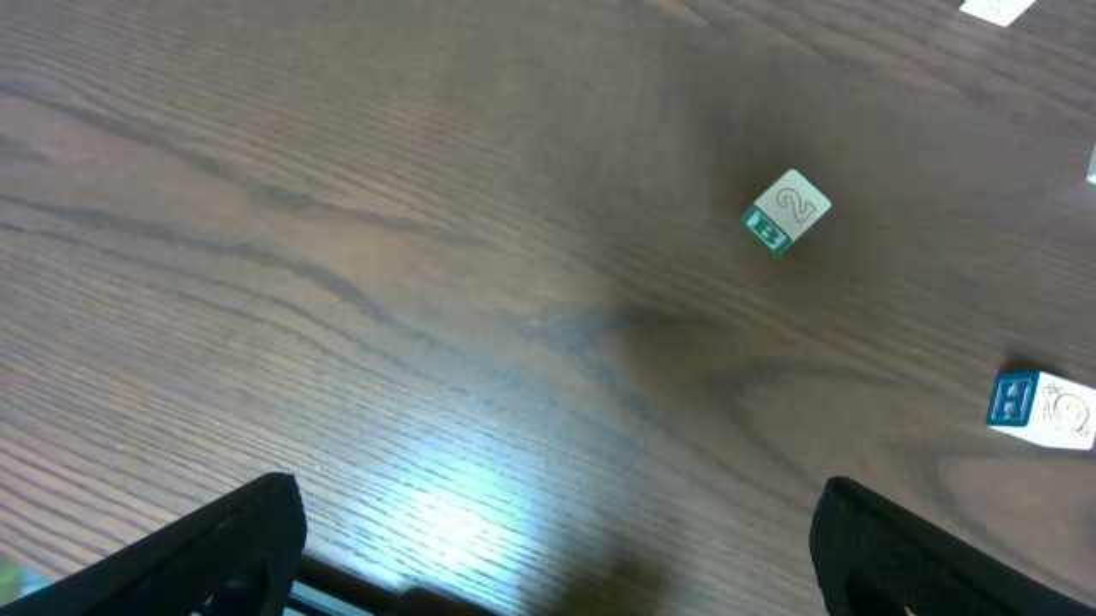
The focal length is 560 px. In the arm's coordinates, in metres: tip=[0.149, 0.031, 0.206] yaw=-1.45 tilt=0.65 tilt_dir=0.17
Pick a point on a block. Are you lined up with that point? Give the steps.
Block: at (1040, 404)
Where the gripper would land if lowered straight down: (565, 444)
Error right in the picture ≈ 0.233 m
Error up in the picture ≈ 0.022 m
Picture right, in the arm's axes = (cos(yaw), sin(yaw)) = (cos(-1.45), sin(-1.45)) = (0.121, -0.993)
Picture up, in the arm's axes = (-sin(yaw), cos(yaw)) = (0.993, 0.121)
Move = error right × picture right + error up × picture up = 0.233 × (0.121, -0.993) + 0.022 × (0.993, 0.121) = (0.050, -0.229) m
Target = tip + move = (0.149, 0.031) + (0.050, -0.229) = (0.199, -0.198) m
Distance to move = √(0.050² + (-0.229)²) = 0.234 m
Lined up (within 0.02 m)? 0.234 ≥ 0.02, so no
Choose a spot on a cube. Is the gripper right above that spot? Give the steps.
Cube: at (790, 207)
Where the gripper would land if lowered straight down: (565, 444)
Error right in the picture ≈ 0.120 m
Error up in the picture ≈ 0.125 m
Picture right, in the arm's axes = (cos(yaw), sin(yaw)) = (cos(-1.45), sin(-1.45)) = (0.121, -0.993)
Picture up, in the arm's axes = (-sin(yaw), cos(yaw)) = (0.993, 0.121)
Move = error right × picture right + error up × picture up = 0.120 × (0.121, -0.993) + 0.125 × (0.993, 0.121) = (0.139, -0.104) m
Target = tip + move = (0.149, 0.031) + (0.139, -0.104) = (0.288, -0.073) m
Distance to move = √(0.139² + (-0.104)²) = 0.174 m
Lined up (within 0.02 m)? 0.174 ≥ 0.02, so no
